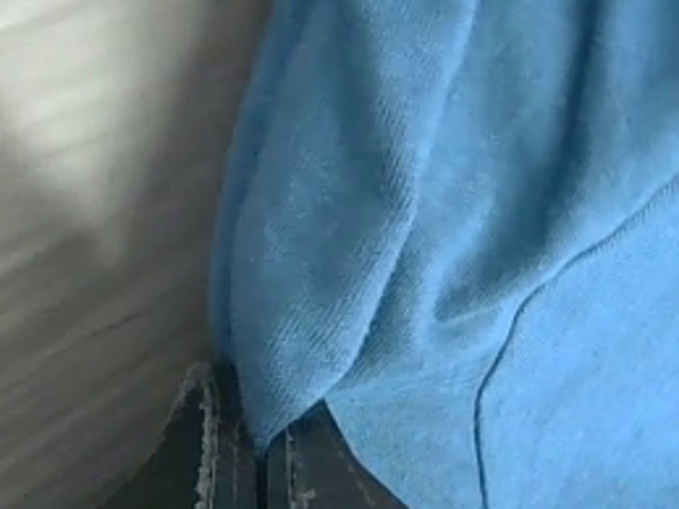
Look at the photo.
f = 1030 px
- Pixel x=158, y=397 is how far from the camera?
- About 14.7 cm
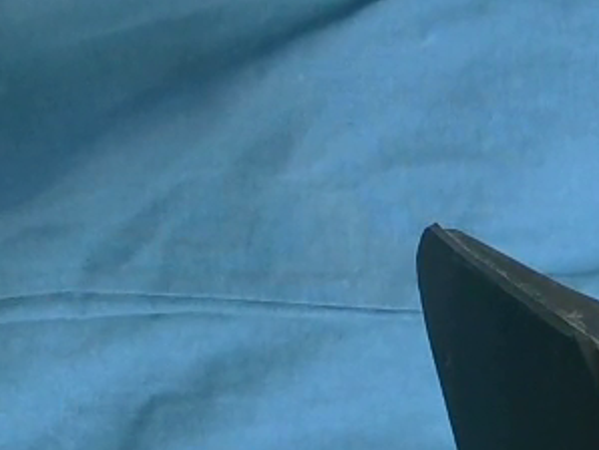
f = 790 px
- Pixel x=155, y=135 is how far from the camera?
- About 20.1 cm
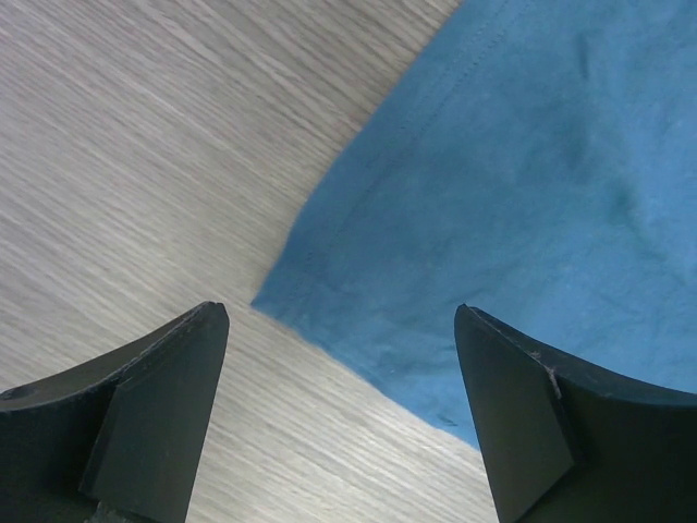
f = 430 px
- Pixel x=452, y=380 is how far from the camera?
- About 19.0 cm
